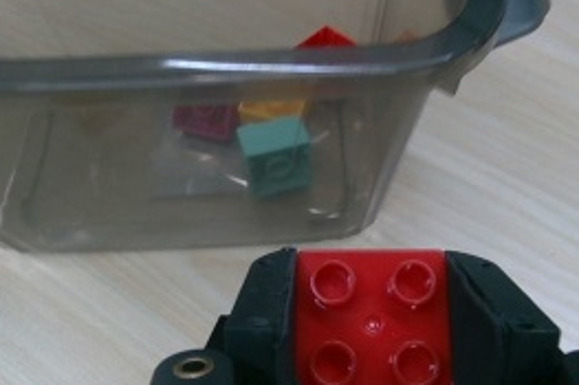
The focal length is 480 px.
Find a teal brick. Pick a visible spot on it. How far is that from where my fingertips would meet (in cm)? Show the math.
Where the fingertips would meet: pixel (367, 285), depth ~ 11.2 cm
Teal brick: pixel (274, 141), depth ~ 15.6 cm
Ahead = object depth - fingertip depth = 15.6 - 11.2 = 4.4 cm
Right of the fingertips ~ -2.7 cm
Down from the fingertips ~ -4.4 cm
Straight-line distance = sqrt(ahead**2 + right**2 + down**2) = sqrt(4.4**2 + (-2.7)**2 + (-4.4)**2) = 6.8 cm
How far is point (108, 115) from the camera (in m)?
0.14
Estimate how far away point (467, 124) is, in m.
0.28
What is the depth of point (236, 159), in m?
0.16
